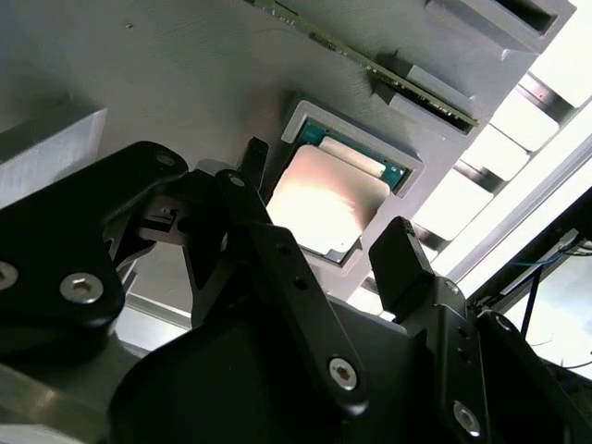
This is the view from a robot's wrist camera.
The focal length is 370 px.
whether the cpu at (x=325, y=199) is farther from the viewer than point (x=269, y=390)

Yes

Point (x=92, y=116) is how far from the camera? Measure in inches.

5.6 inches

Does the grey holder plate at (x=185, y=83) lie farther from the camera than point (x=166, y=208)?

Yes

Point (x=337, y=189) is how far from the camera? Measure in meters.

0.149 meters

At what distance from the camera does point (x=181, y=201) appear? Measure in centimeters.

10.4 centimeters

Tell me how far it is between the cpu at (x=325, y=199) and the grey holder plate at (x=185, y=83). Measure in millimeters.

72 millimeters

